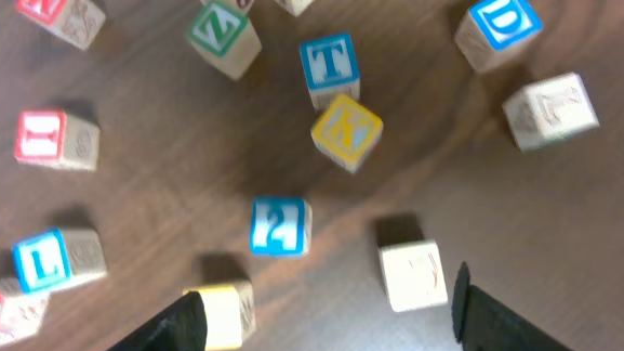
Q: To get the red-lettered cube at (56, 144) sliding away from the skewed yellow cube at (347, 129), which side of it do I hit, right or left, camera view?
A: right
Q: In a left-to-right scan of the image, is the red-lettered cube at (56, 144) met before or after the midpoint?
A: before
